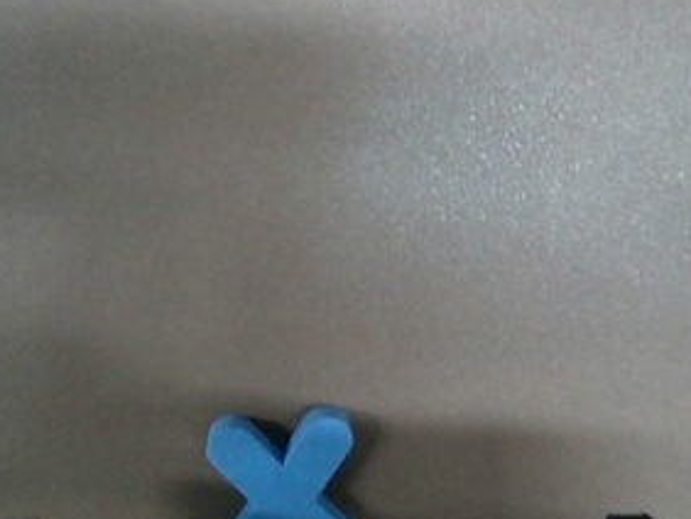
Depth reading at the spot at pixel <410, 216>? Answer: 17.0 cm
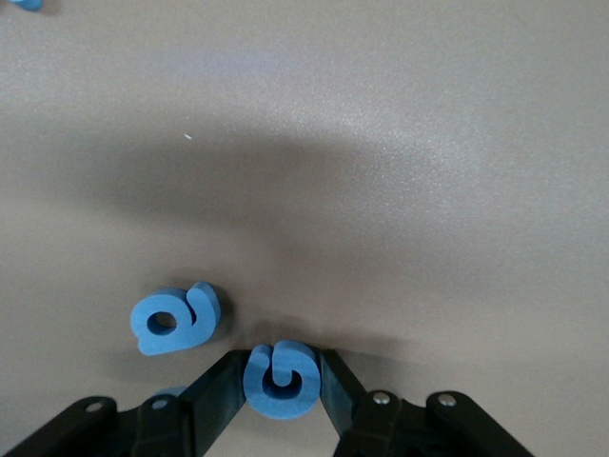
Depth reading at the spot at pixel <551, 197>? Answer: 14.0 cm
